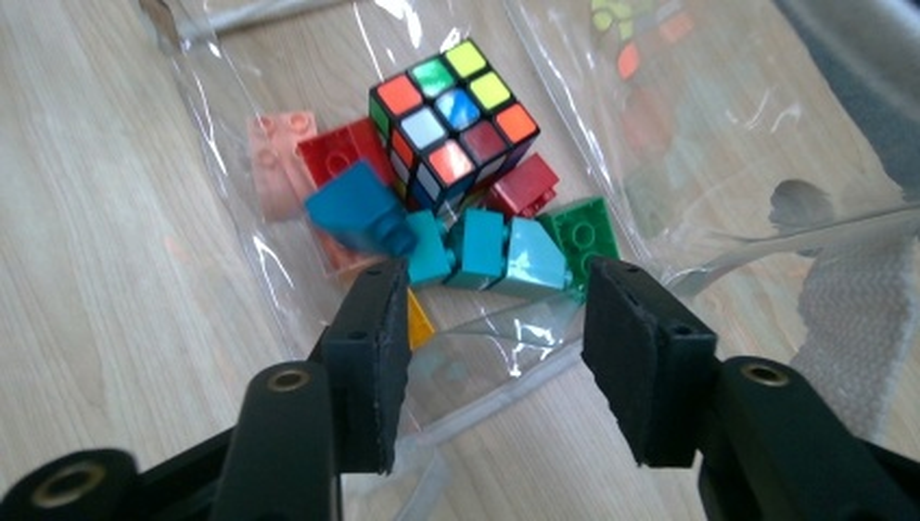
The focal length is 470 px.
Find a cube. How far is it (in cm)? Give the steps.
Position in the image: (458, 129)
Edge pixels: (406, 69), (486, 185)
Span in pixels = √((486 - 406)² + (185 - 69)²) = 141 px
Actual span ≈ 6.2 cm
Depth = focal length · actual span / span in pixels = 470 · 6.2 / 141 = 20.7 cm
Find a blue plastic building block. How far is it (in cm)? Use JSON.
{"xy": [356, 211], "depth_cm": 19.4}
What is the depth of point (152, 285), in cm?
21.7
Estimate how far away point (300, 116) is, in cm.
22.4
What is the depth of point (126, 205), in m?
0.222
